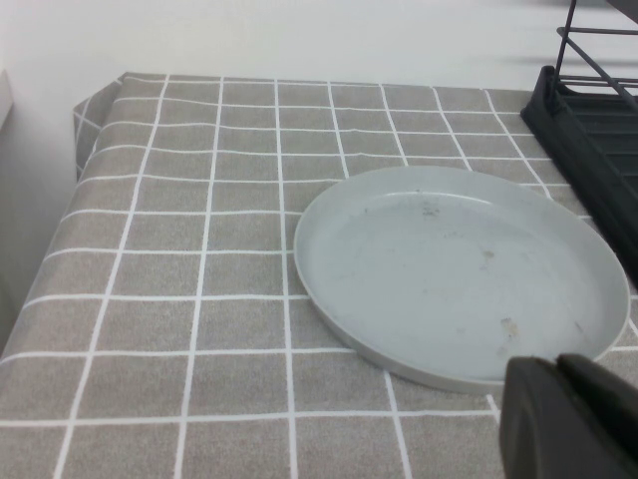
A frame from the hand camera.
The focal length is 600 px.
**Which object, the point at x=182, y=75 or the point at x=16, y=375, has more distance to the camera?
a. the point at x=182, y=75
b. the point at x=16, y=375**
a

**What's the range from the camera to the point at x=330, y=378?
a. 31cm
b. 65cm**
a

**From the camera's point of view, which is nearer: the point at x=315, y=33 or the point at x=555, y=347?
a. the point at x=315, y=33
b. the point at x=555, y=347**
b

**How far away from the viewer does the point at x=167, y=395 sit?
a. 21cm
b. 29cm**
b

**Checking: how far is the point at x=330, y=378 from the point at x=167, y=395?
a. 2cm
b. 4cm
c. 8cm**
c

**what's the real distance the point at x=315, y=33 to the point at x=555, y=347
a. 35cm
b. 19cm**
a

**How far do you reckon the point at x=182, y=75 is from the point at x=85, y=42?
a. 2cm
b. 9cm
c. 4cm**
b

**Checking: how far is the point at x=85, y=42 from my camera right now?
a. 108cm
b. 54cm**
b

